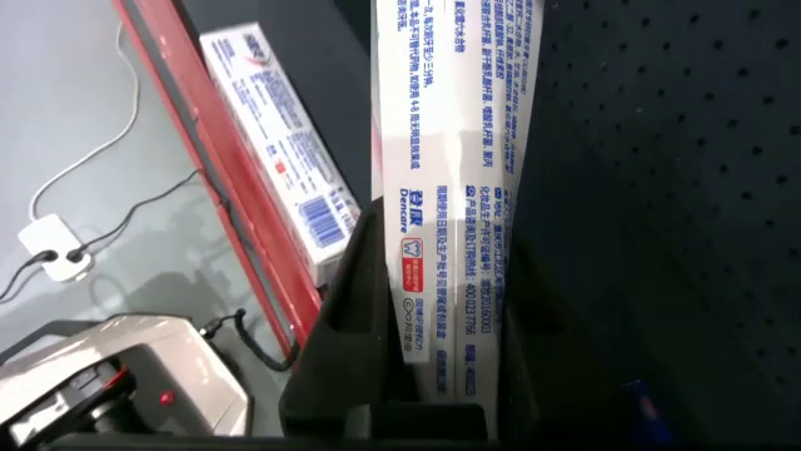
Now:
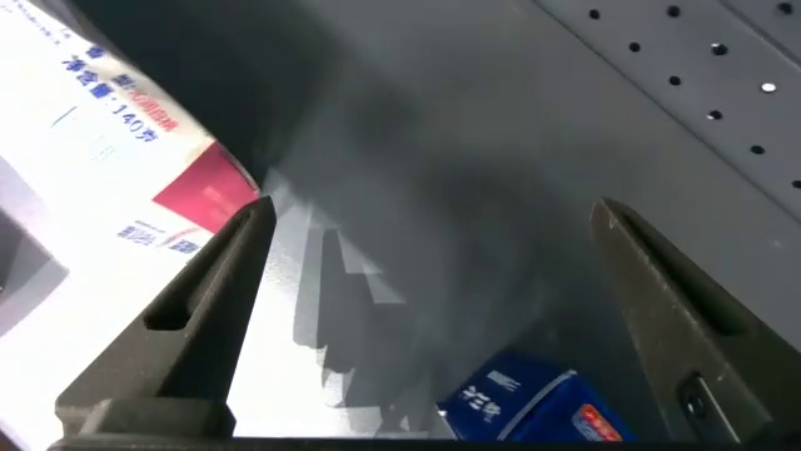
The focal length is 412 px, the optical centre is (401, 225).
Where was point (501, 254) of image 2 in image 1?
[590, 327]
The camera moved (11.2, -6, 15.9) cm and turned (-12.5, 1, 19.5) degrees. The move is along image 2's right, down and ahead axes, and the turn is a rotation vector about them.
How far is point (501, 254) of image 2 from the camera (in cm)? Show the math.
Same point in image 1: (590, 327)
Lens distortion: small
With the camera's turn undone = (590, 327) rotated by (12.5, -1, -19.5) degrees = (587, 171)
Disparity in x = 587 − 501 = 86 px
Pixels from centre = 587 − 401 = 186 px
Depth = (focal length × move right − pixels from centre × move ahead) ÷ disparity = (412 × 11.2 − 186 × 15.9) ÷ 86 = (4614.4 − 2957.4) ÷ 86 = 1657 ÷ 86 = 19.3 cm
